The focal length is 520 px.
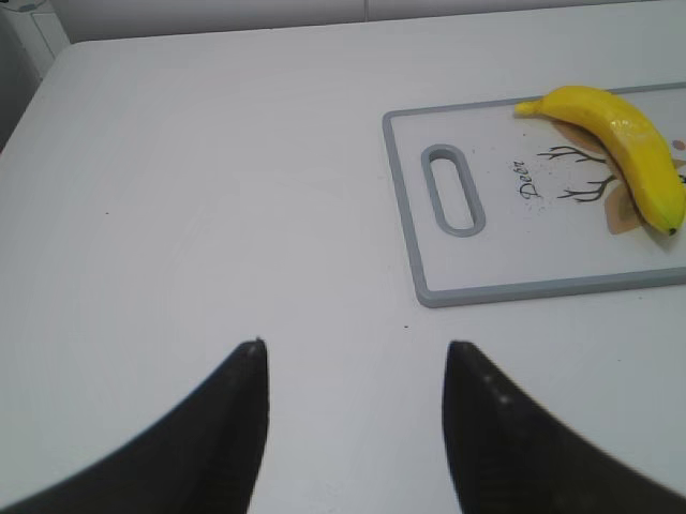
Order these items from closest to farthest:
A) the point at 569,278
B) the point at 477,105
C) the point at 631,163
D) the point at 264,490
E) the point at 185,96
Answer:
the point at 264,490 → the point at 569,278 → the point at 631,163 → the point at 477,105 → the point at 185,96

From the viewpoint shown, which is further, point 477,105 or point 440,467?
point 477,105

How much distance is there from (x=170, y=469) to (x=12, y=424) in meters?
0.354

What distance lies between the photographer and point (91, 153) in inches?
20.51

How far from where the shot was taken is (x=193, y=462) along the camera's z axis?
0.072 meters

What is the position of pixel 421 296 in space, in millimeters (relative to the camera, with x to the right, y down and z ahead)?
(56, 41, 389)

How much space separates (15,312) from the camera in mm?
406

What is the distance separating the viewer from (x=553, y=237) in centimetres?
41.4

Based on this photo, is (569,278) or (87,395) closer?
(87,395)

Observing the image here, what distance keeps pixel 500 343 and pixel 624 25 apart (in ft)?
1.484

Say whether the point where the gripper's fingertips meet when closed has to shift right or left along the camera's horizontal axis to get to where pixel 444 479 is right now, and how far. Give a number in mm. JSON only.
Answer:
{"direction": "right", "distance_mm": 56}

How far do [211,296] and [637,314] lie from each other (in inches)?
12.24

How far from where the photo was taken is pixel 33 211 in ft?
1.557

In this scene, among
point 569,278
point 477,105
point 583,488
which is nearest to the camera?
point 583,488

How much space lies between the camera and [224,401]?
89 mm

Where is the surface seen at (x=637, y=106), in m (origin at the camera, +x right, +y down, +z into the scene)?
(0.279, -0.130, 0.510)

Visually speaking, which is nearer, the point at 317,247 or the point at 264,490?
the point at 264,490

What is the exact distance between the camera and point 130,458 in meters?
0.073

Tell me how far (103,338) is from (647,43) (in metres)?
0.616

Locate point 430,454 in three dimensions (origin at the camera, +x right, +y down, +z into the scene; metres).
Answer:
(0.051, 0.130, 0.323)

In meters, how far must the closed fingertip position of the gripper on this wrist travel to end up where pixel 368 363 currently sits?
0.249

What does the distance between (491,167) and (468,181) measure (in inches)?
1.11

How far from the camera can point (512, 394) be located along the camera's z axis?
9.2 centimetres

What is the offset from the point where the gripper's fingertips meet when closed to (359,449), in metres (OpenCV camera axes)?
(0.006, 0.096, 0.207)

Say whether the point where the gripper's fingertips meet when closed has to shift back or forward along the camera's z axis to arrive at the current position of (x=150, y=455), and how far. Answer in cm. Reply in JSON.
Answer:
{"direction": "back", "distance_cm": 4.6}

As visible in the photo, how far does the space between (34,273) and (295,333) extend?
0.224m

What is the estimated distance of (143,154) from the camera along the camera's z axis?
51.5 cm
